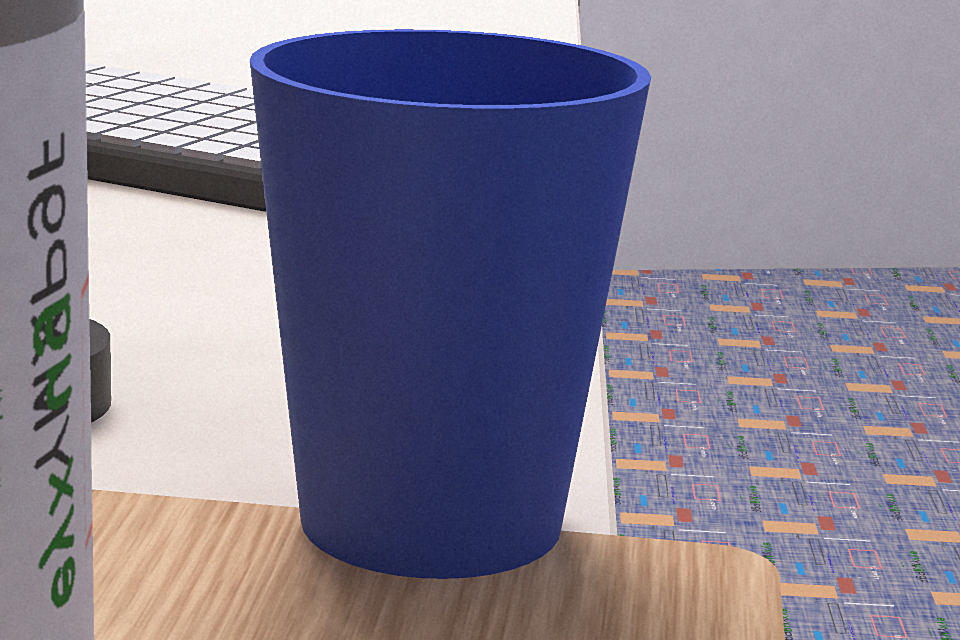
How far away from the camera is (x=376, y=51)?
0.483 meters

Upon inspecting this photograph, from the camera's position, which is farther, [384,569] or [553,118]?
[384,569]

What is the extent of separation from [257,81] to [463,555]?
0.116 meters

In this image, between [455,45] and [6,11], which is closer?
[6,11]

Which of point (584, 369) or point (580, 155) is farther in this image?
point (584, 369)

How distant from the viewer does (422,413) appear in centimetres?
43.4

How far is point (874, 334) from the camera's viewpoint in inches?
144.62

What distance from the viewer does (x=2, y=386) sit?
0.754ft

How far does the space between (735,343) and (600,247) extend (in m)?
3.178

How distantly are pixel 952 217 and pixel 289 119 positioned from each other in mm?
3809

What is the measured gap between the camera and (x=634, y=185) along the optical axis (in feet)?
12.928

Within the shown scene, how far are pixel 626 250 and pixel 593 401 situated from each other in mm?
3425

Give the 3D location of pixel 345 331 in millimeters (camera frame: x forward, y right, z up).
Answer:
(432, -29, -2)

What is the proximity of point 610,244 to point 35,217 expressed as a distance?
0.746 feet

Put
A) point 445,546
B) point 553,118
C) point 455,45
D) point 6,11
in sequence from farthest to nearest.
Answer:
point 455,45 → point 445,546 → point 553,118 → point 6,11

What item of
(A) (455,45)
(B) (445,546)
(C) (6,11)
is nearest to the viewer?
(C) (6,11)

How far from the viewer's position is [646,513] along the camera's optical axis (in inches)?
111.83

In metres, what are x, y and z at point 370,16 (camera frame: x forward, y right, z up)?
(1.168, -0.064, 0.178)

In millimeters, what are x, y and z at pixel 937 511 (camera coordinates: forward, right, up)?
(2897, 667, -279)

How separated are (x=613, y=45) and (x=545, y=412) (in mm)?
3450

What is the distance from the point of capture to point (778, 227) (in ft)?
13.207

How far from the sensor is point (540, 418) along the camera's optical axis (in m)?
0.444

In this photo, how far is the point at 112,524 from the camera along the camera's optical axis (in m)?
0.471
